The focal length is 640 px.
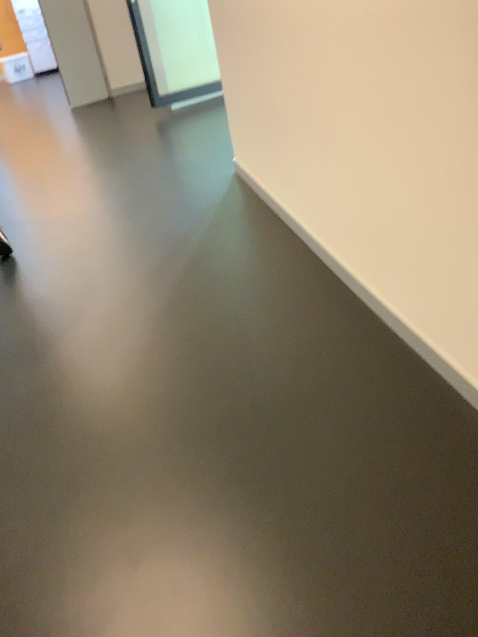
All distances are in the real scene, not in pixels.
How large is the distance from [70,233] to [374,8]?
2415 millimetres

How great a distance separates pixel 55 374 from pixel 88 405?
0.29 metres

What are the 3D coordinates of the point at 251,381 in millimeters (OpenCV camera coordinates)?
(43, 227, 2321)

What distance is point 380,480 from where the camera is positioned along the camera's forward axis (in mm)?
1820

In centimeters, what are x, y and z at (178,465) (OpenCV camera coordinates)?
(-19, 47, 202)

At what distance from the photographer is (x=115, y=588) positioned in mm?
1653

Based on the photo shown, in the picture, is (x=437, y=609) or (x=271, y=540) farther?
(x=271, y=540)

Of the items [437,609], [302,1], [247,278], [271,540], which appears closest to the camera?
[437,609]

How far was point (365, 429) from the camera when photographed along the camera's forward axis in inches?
79.0

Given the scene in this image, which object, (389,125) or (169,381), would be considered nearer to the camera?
(389,125)

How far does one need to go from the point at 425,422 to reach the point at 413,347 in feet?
1.19

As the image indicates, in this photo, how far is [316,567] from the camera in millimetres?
1609

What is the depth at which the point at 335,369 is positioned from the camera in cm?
229

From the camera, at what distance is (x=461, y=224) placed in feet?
5.81

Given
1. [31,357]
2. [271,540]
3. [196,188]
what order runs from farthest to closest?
1. [196,188]
2. [31,357]
3. [271,540]

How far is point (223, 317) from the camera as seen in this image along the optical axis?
2714mm

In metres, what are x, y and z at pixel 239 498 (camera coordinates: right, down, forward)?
(0.00, 0.53, 1.86)

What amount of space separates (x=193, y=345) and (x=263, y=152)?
133cm

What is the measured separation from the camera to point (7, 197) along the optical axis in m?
4.63

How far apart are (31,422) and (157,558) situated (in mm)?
855

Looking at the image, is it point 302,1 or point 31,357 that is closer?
point 302,1

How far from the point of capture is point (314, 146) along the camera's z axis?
8.74ft

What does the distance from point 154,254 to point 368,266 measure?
1308 mm
